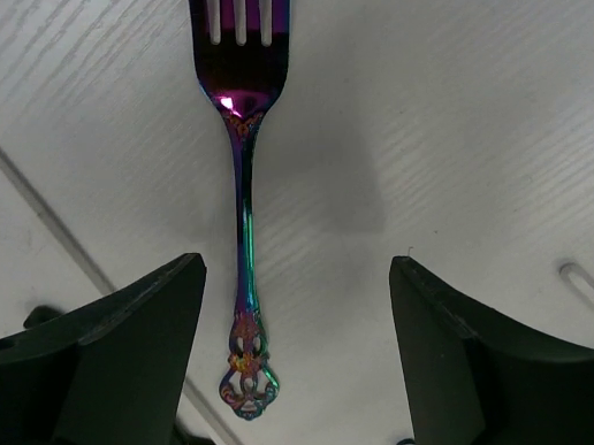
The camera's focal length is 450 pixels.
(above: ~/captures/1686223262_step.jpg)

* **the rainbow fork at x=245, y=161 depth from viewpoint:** 14.0 cm.
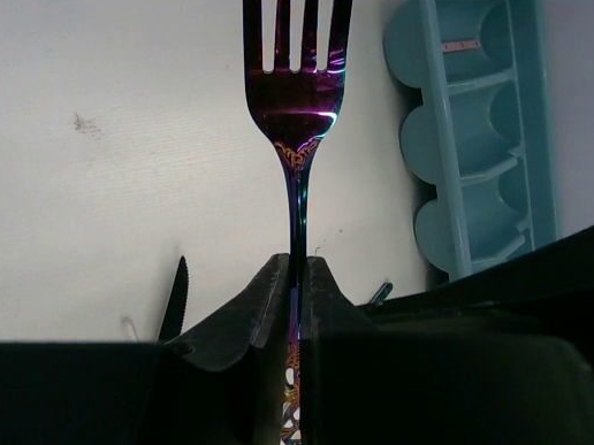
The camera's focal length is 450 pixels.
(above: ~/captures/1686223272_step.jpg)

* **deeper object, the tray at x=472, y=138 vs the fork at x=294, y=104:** The tray.
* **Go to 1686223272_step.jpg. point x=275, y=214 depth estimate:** 46.1 cm.
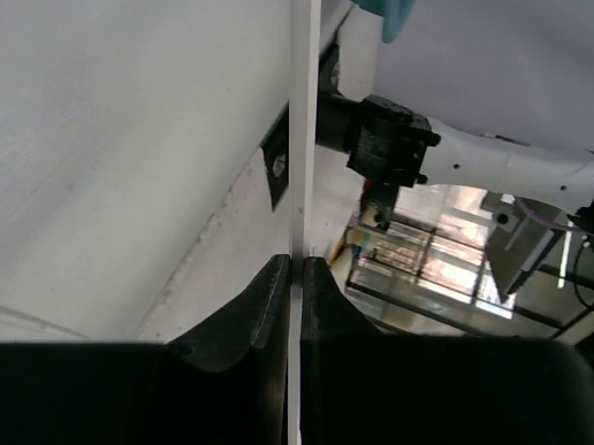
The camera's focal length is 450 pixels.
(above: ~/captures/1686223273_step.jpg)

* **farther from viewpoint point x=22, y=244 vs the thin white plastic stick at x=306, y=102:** Point x=22, y=244.
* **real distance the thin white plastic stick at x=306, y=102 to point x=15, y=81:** 14.1 cm.
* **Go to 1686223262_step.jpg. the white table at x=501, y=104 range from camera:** 13.9 cm.
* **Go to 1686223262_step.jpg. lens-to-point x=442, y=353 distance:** 9.1 cm.
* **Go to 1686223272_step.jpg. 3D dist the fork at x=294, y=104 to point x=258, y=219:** 33.2 cm.
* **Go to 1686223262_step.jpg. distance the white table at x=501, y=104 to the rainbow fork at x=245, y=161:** 8.3 cm.
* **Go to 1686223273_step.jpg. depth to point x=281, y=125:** 47.4 cm.
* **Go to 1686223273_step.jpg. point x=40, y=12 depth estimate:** 18.9 cm.
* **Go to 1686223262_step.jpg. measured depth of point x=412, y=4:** 12.2 cm.
